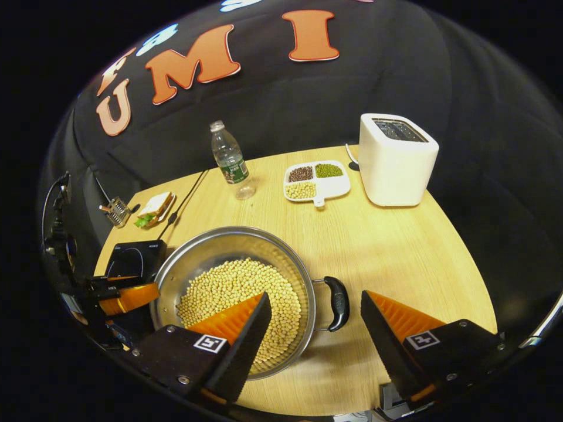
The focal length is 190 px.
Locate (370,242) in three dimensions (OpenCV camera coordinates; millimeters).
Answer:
(146, 59, 279)

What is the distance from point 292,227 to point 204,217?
224mm

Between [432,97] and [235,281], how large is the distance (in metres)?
0.818

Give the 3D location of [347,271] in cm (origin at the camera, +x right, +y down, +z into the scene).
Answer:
(9.6, 10.3, 25.4)

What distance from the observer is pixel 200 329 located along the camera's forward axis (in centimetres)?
8.6

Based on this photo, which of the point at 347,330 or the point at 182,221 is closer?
the point at 347,330

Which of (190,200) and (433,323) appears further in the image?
(190,200)

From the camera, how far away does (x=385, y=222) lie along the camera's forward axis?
301mm

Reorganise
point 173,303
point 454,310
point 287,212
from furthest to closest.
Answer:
point 287,212, point 173,303, point 454,310

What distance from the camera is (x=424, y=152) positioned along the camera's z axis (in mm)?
216

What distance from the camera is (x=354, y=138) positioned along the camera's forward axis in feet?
1.850

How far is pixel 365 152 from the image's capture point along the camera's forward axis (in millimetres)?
348

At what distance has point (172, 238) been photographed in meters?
0.394

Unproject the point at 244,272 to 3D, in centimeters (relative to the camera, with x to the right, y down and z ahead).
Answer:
(-5.9, 10.5, 27.1)

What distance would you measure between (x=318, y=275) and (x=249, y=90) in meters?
0.553

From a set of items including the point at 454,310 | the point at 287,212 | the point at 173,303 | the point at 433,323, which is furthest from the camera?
the point at 287,212

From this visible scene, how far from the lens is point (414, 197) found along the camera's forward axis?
28.6cm

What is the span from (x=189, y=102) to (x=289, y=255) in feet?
1.892

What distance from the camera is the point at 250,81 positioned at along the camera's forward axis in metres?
0.404

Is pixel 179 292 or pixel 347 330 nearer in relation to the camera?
pixel 347 330

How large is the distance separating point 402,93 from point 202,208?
71.5cm

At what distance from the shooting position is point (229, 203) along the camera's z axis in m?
0.445

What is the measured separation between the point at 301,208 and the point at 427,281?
27.9 cm
